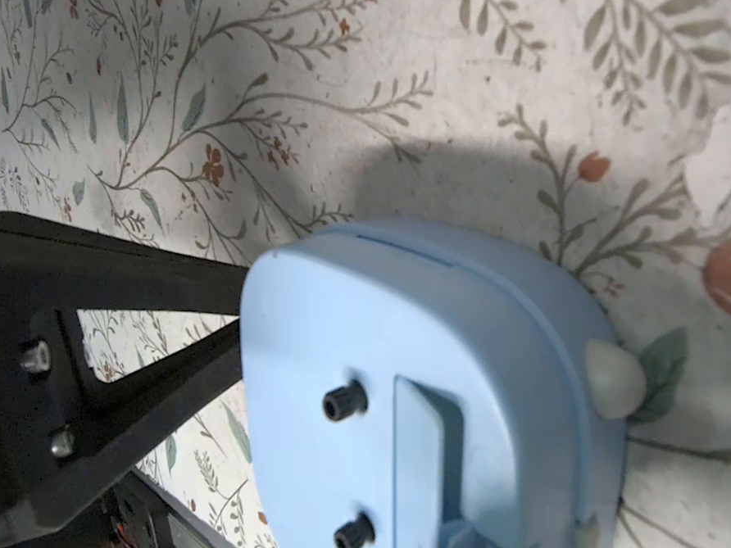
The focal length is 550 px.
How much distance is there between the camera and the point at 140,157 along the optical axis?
27.9 cm

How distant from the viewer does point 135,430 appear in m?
0.16

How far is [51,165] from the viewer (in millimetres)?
399

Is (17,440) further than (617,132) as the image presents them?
Yes

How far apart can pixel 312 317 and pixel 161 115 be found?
0.17 m

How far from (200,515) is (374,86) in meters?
0.26

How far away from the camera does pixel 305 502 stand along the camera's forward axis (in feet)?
0.45

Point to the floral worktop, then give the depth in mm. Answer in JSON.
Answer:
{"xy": [285, 49], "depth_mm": 175}

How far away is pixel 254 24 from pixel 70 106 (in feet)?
0.67

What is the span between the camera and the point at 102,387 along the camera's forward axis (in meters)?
0.17

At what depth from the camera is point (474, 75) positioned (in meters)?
0.12

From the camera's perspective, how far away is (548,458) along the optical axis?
0.09 metres

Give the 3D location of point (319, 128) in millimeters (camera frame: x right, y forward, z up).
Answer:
(-12, 170, 41)

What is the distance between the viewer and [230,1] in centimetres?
19.3

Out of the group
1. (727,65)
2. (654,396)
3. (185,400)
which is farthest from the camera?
(185,400)

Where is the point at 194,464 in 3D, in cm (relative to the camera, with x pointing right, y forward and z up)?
(-8.8, 31.5, -9.6)

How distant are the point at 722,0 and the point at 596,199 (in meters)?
0.04

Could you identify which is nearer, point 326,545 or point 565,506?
point 565,506
